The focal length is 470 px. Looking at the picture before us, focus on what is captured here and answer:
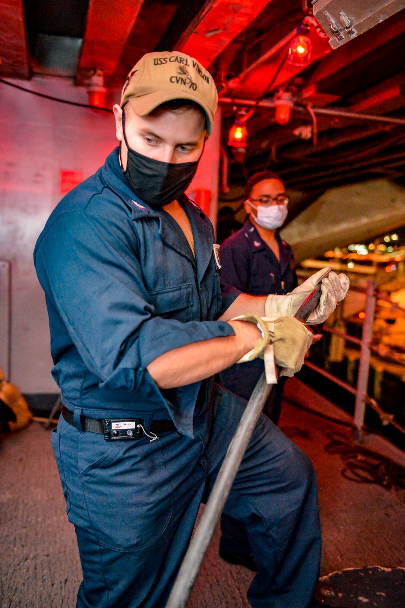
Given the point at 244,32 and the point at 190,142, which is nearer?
the point at 190,142

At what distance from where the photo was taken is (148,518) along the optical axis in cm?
134

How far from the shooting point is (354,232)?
610 centimetres

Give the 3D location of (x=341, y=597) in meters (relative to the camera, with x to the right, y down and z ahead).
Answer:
(0.57, 1.21, 1.91)

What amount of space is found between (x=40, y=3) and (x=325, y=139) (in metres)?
3.00

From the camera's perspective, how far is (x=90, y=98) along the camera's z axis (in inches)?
135

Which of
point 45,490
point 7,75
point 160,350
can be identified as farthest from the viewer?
point 7,75

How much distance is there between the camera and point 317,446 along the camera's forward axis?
3.51 metres

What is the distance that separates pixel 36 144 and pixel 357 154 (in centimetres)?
318

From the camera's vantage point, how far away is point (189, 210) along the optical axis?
5.61ft

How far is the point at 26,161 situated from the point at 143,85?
274 centimetres

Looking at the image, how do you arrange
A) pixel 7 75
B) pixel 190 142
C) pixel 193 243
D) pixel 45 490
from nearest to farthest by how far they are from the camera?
pixel 190 142 < pixel 193 243 < pixel 45 490 < pixel 7 75

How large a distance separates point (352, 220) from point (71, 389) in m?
5.34

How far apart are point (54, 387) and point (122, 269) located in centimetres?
293

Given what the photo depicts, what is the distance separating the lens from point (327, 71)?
344cm

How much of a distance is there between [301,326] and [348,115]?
10.6 feet

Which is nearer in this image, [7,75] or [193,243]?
[193,243]

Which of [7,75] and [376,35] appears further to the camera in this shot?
[7,75]

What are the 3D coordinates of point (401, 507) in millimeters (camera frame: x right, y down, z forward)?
(1171, 1195, 2732)

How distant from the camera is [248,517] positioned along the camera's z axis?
5.62ft

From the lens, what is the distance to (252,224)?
120 inches

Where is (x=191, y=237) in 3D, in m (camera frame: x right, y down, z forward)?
(-0.04, -0.23, 1.64)

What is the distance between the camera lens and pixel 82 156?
3754 millimetres
